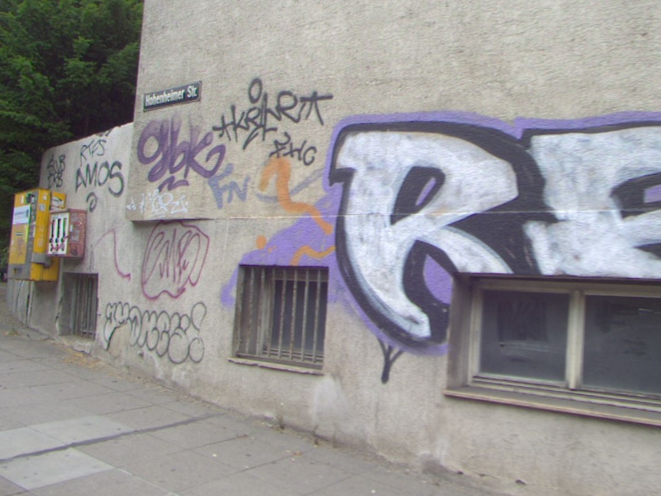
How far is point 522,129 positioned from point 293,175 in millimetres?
1913

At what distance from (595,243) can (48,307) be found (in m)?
6.59

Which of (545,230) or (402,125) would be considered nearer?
(545,230)

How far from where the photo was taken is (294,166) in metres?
4.97

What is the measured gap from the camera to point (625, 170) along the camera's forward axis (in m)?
3.42

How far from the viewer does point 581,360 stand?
3698 mm

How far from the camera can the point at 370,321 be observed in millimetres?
4310

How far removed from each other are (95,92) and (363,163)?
191 inches

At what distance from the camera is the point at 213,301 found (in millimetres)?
5363

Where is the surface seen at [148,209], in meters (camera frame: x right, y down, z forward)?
(-1.69, -0.34, 5.99)

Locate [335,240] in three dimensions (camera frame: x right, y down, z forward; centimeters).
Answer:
(5, -5, 465)

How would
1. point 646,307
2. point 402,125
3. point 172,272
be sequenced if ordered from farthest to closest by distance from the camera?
point 172,272 → point 402,125 → point 646,307

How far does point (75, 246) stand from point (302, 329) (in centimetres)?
324

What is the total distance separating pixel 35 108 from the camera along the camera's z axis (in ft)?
25.5

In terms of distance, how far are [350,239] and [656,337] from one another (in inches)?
86.1

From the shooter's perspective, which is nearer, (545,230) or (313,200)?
(545,230)

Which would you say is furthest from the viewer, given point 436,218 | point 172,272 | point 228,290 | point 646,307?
point 172,272

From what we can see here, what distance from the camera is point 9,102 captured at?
7.76m

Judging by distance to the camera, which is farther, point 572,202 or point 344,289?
point 344,289

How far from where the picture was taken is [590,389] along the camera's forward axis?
369 cm

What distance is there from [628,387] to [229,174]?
3587mm

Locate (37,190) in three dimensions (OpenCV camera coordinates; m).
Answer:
(-3.78, -0.71, 8.47)

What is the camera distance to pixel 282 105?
5153 mm
